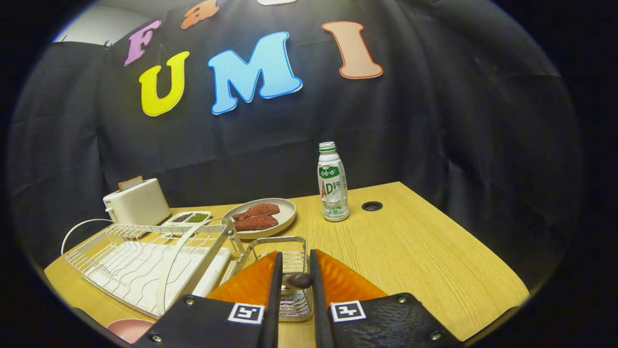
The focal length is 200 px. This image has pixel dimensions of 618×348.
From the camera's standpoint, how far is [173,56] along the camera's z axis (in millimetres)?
549

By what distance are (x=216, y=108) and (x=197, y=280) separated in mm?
613

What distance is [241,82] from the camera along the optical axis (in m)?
0.570

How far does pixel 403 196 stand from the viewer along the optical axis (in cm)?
47.6

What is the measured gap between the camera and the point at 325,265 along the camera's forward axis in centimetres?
11.9

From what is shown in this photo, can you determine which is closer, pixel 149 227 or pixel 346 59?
pixel 149 227

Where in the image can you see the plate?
(129, 329)

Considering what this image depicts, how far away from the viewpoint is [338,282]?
3.76 inches

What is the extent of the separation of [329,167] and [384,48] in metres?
0.564

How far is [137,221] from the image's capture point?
399 millimetres

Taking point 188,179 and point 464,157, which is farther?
point 188,179

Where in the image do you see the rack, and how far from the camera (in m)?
(146, 261), 0.282 m

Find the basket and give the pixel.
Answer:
(290, 293)

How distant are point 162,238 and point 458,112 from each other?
3.311ft

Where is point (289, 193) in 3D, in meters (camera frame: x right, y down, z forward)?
(-0.061, 0.074, 0.635)

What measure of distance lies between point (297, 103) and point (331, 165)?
0.997 ft

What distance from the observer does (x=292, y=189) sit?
63.1 cm

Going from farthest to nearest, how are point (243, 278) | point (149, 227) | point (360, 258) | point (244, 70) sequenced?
point (244, 70)
point (149, 227)
point (360, 258)
point (243, 278)

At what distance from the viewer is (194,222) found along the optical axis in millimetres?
481

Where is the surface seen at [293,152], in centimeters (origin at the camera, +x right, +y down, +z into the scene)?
(-4.7, -7.7, 60.6)
